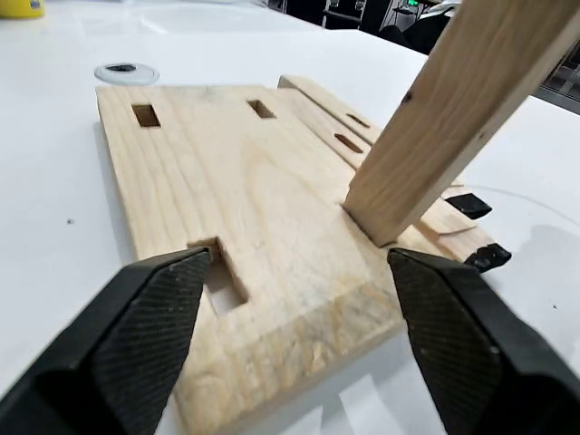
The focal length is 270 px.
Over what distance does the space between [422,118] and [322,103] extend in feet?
0.54

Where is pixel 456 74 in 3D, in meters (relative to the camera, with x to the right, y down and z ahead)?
(0.062, -0.063, 0.106)

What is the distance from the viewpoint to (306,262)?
128 mm

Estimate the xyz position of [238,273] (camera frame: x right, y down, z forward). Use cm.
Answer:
(-2.4, 1.5, 11.2)

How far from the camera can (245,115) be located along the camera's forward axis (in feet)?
0.68

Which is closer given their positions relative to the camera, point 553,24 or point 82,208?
point 553,24

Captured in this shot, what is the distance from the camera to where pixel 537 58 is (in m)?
0.09

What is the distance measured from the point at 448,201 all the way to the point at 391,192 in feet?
0.26

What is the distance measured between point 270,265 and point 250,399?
51mm

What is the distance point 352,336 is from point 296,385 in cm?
2.8

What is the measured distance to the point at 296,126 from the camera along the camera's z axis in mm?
221

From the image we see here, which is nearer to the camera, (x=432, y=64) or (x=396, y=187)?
(x=432, y=64)

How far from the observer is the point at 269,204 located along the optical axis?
146 mm

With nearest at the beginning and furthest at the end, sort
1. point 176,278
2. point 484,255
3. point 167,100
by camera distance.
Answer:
point 176,278 < point 484,255 < point 167,100

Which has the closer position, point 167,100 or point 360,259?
point 360,259

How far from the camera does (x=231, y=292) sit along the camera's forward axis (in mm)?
121

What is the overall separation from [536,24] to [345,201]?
3.97 inches

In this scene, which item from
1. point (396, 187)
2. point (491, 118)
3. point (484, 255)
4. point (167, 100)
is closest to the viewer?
point (491, 118)

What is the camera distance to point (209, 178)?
5.76 inches

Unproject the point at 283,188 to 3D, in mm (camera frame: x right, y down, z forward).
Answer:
(-7, -29, 160)

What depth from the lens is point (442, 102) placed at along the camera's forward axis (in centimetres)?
11.1

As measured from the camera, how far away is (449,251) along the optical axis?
6.10 inches

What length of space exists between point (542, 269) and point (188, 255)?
0.21 metres
